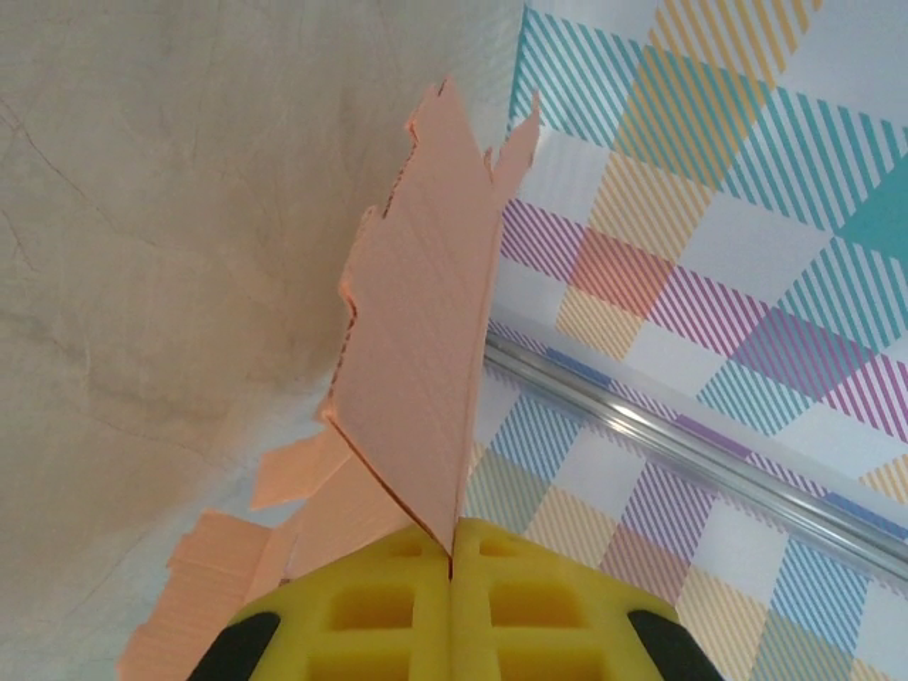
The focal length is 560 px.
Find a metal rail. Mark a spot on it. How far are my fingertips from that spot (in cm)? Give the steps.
Where the fingertips would meet: at (450, 553), depth: about 9.3 cm
Metal rail: at (698, 460), depth: about 66.8 cm
Ahead = object depth - fingertip depth = 66.8 - 9.3 = 57.5 cm
Right of the fingertips: about 30.4 cm
Down from the fingertips: about 10.7 cm
Distance = sqrt(ahead^2 + right^2 + down^2) = sqrt(57.5^2 + 30.4^2 + 10.7^2) = 65.9 cm
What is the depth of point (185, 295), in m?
0.219
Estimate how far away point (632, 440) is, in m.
0.701
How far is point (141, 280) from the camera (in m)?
0.196
